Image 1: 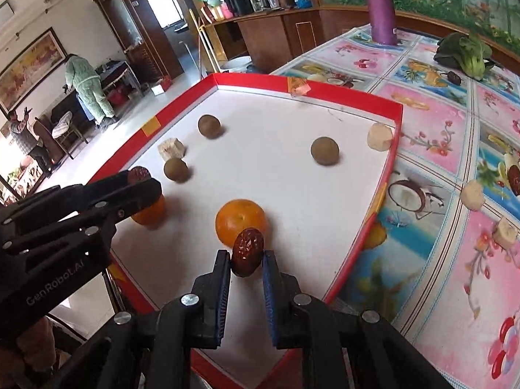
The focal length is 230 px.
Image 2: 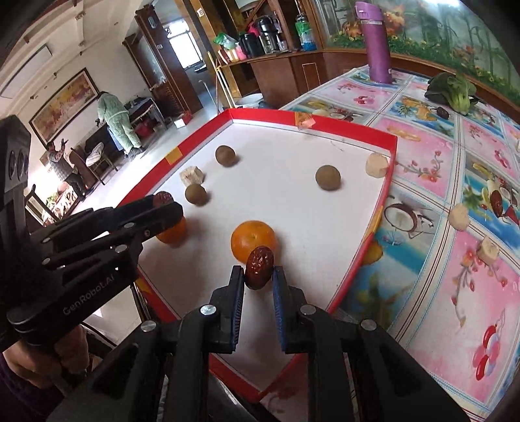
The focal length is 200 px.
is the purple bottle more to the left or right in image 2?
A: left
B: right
B
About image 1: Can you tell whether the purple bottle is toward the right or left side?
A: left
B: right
B
